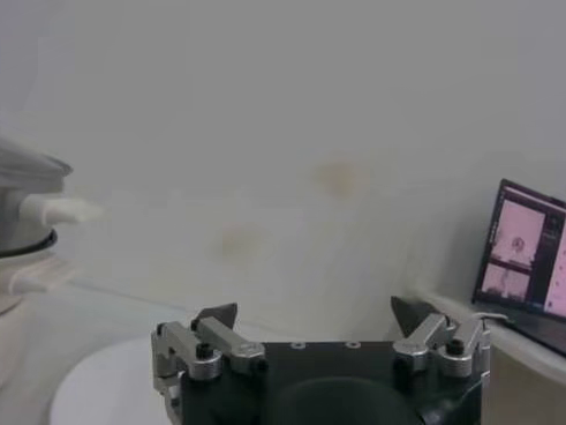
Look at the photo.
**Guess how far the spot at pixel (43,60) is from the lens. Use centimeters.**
Roughly 62.2cm.

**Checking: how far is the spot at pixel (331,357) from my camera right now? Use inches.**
Roughly 6.2in.

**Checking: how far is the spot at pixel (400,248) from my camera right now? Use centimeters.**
Roughly 76.0cm.

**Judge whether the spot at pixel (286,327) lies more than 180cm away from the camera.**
No.

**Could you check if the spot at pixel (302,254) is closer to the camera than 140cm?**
Yes.

